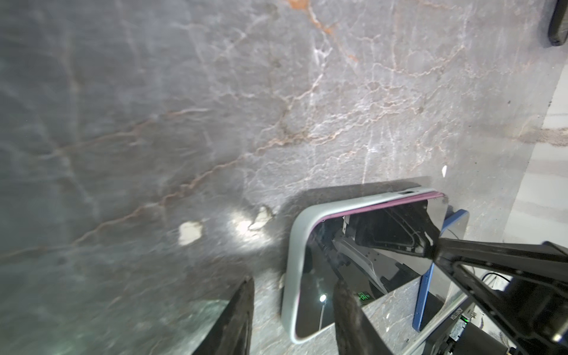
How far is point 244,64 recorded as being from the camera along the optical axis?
0.072 metres

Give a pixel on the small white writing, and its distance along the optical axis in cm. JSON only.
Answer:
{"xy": [455, 316], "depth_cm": 33.9}

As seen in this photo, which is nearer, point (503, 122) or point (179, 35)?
point (179, 35)

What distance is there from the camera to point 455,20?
14.0 cm

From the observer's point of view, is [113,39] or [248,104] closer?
[113,39]

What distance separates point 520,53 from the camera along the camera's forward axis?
23.0 cm

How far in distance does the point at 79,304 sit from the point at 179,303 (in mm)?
30

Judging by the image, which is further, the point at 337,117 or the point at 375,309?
the point at 375,309

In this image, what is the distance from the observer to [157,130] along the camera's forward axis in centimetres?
6.3

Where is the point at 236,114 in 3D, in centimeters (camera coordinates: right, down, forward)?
(-2.0, -2.1, 7.5)

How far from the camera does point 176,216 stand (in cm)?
7.2

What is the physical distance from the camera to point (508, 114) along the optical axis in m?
0.259

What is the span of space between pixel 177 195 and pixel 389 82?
0.123 metres

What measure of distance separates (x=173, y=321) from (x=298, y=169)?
8.0 centimetres

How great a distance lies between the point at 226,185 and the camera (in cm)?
7.9

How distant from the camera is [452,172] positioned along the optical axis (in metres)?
0.203

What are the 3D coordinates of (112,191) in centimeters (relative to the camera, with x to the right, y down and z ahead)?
(-5.4, 0.5, 6.1)

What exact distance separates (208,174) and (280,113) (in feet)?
0.122
